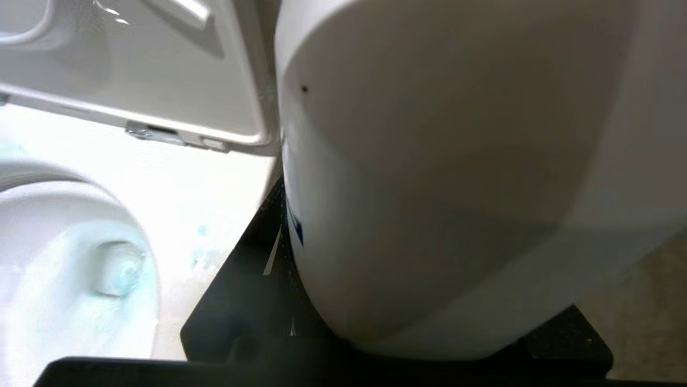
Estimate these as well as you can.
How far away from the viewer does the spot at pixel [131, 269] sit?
~505 mm

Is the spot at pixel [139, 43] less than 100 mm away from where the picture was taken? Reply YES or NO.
NO

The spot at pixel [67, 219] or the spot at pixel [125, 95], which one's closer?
the spot at pixel [125, 95]

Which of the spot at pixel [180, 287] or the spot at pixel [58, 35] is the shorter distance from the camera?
the spot at pixel [58, 35]

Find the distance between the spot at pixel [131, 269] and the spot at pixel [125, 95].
~332 mm

